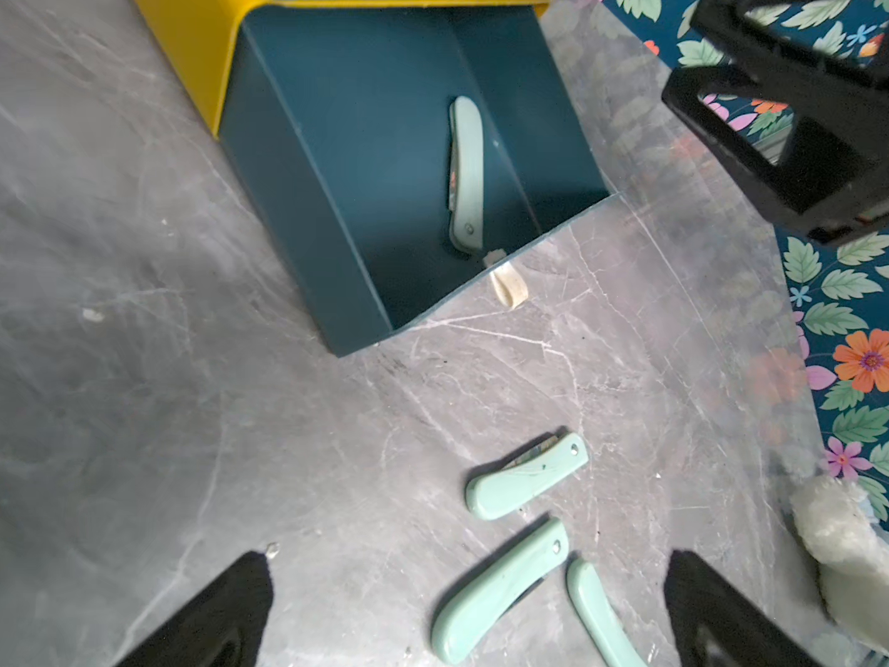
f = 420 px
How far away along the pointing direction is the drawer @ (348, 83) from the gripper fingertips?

20.2 cm

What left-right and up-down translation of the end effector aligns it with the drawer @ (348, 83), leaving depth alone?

left 7.0 cm and up 9.9 cm

